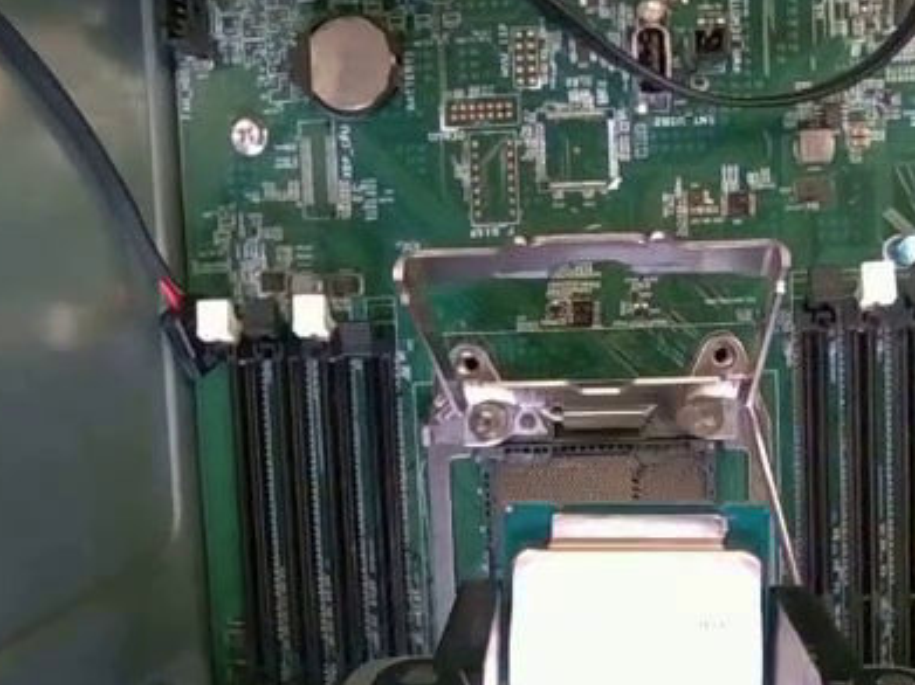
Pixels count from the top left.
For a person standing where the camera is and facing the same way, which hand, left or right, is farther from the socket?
left
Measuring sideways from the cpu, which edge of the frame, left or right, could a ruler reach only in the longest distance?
left
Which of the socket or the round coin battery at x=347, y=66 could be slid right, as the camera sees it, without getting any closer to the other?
the socket
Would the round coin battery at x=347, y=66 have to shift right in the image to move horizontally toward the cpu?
yes
